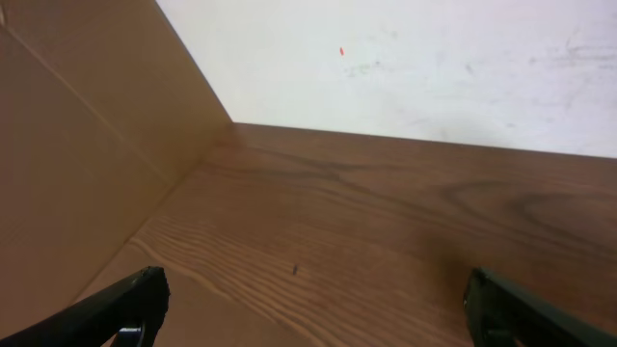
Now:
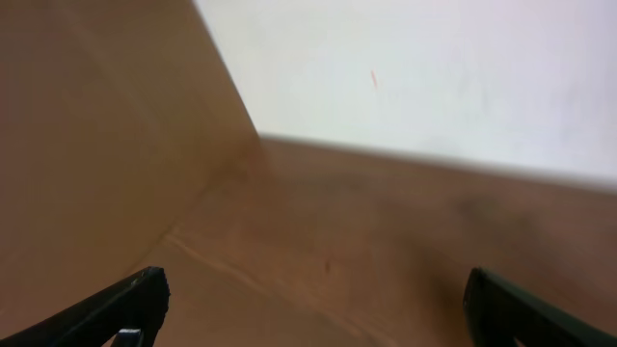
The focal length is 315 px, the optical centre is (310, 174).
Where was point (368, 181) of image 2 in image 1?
[344, 170]
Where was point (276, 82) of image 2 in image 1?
[241, 65]
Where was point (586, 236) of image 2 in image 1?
[587, 226]
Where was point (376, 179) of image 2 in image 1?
[352, 168]
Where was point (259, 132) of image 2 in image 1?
[234, 121]
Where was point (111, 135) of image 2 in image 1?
[53, 133]
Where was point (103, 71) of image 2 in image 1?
[33, 61]
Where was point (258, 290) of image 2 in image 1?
[221, 296]
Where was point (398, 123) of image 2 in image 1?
[374, 104]
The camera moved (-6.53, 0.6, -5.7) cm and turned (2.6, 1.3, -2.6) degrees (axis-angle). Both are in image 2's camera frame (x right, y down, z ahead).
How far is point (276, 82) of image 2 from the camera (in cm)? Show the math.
Same point in image 1: (241, 65)
Lens distortion: small
Corrected for the turn = (241, 65) rotated by (-2.6, -1.3, 2.6) degrees = (239, 77)
Parallax in x = 239 − 276 = -37 px
Pixels from centre = 239 − 310 = -71 px
Depth = (focal length × move right − pixels from centre × move ahead) ÷ parallax = (315 × (-6.53) − (-71) × (-5.7)) ÷ (-37) = (-2056.95 − 404.7) ÷ (-37) = -2461.65 ÷ (-37) = 66.5 cm
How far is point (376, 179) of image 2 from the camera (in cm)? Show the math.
Same point in image 1: (352, 168)
Lens distortion: small
Corrected for the turn = (352, 168) rotated by (-2.6, -1.3, 2.6) degrees = (345, 184)
Parallax in x = 345 − 376 = -31 px
Pixels from centre = 345 − 310 = 35 px
Depth = (focal length × move right − pixels from centre × move ahead) ÷ parallax = (315 × (-6.53) − 35 × (-5.7)) ÷ (-31) = (-2056.95 − (-199.5)) ÷ (-31) = -1857.45 ÷ (-31) = 59.9 cm
